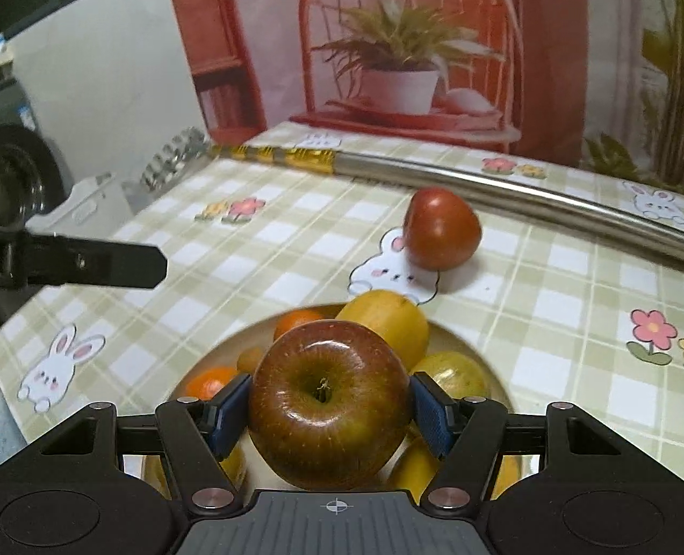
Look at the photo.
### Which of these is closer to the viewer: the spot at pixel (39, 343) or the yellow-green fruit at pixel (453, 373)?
Looks like the yellow-green fruit at pixel (453, 373).

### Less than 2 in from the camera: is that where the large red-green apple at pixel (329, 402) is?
No.

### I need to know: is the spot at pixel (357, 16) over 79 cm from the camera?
No.

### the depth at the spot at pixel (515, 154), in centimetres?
Depth: 64.4 cm.

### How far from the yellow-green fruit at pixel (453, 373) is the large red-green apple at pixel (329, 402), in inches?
They're about 3.6 in apart.

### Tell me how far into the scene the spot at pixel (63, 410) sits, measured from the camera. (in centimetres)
Its depth is about 24.5 cm.

